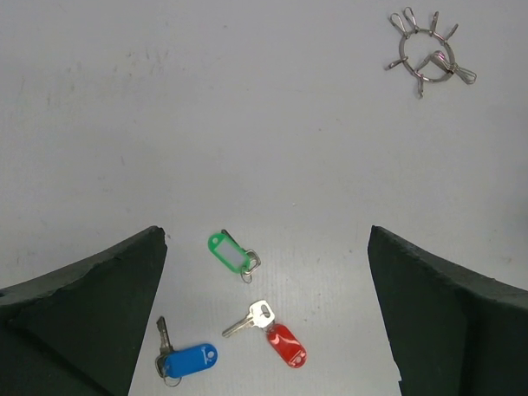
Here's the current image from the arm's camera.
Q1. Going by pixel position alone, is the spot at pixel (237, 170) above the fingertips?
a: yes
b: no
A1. a

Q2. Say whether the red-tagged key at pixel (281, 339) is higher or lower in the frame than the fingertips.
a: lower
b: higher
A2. a

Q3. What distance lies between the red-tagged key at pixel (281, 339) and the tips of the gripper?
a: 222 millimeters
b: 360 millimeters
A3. a

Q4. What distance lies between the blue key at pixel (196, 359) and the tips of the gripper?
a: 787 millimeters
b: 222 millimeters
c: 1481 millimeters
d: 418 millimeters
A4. b

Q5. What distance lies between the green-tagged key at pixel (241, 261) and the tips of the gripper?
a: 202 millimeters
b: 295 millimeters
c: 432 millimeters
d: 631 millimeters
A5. a

